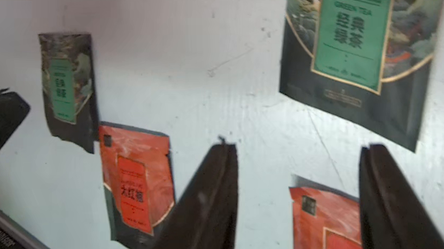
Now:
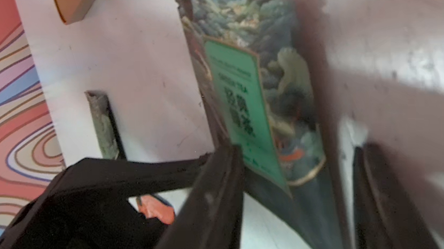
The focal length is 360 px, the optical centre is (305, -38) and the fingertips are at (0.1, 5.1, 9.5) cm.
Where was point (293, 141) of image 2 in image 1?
[404, 47]
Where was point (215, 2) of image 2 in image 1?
out of view
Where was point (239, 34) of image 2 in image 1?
out of view
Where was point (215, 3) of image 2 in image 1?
out of view
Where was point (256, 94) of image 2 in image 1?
[381, 15]
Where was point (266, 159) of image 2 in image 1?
[364, 64]
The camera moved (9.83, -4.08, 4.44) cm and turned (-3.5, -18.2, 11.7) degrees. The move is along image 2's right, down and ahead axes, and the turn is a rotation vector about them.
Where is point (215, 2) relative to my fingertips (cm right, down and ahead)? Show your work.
In image 1: out of view, so can't triangulate
Depth by eye ≈ 12.4 cm
Right of the camera = (x - centre x) · depth / focal length = (215 - 305) · 12.4 / 360 = -3.1 cm
Down from the camera = (y - centre y) · depth / focal length = (2 - (-38)) · 12.4 / 360 = 1.4 cm
From the fingertips = (right, down, depth) - fingertips = (-3.1, 1.4, 12.4) - (0.1, 5.1, 9.5) = (-3.2, -3.7, 2.9) cm
Is that point where the fingertips would close? no
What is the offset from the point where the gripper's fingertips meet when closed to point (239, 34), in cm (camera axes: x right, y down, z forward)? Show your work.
In image 1: out of view, so can't triangulate
Depth by eye ≈ 11.9 cm
Right of the camera ≈ -2.2 cm
Down from the camera ≈ 2.2 cm
From the fingertips = (right, down, depth) - fingertips = (-2.2, 2.2, 11.9) - (0.1, 5.1, 9.5) = (-2.3, -2.9, 2.4) cm
Is that point where the fingertips would close? no
